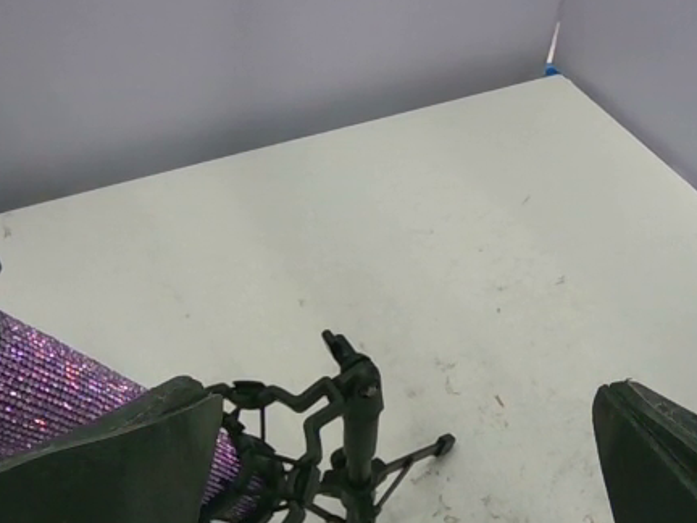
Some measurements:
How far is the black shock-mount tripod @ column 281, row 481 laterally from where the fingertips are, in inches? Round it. That's 2 in to the left.
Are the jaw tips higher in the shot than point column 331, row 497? Yes.
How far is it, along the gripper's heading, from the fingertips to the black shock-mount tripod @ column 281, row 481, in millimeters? 65 mm or so.
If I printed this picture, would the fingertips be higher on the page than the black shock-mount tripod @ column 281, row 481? Yes.
